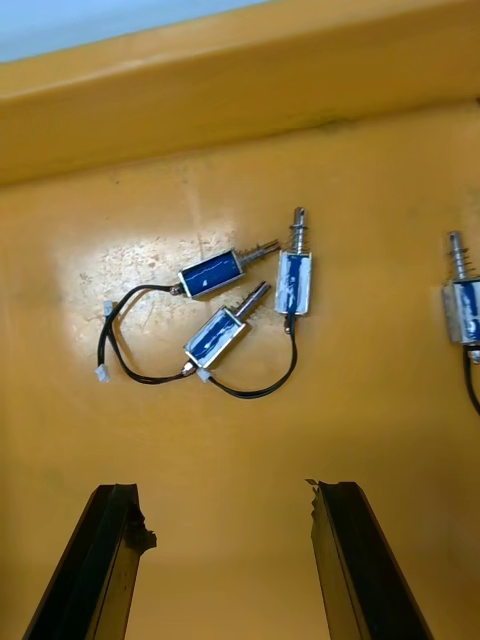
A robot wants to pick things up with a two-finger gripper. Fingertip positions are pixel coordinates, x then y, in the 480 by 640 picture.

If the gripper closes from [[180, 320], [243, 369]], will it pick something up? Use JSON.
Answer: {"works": true}

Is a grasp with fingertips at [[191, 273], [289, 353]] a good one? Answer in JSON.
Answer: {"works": false, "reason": "blocked"}

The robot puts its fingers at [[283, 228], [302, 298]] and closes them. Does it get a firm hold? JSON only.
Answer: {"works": false, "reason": "too_narrow"}

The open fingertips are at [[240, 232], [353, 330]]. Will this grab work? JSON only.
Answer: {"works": false, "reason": "blocked"}

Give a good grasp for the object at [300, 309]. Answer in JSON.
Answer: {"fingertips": [[257, 243], [336, 320]]}

